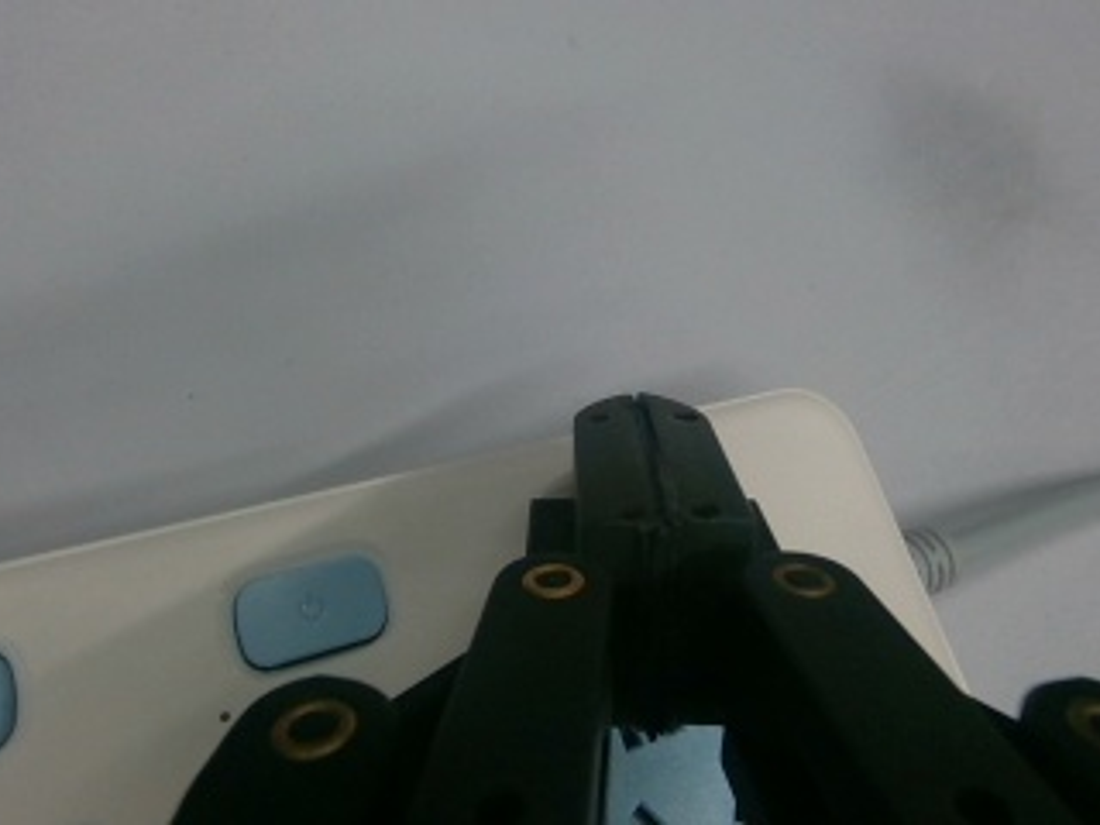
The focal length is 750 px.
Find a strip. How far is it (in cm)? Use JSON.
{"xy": [355, 555], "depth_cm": 10.0}
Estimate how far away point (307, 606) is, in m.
0.095
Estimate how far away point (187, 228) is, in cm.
14.2
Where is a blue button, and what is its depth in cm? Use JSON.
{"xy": [314, 610], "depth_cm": 9.6}
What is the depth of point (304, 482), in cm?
13.2
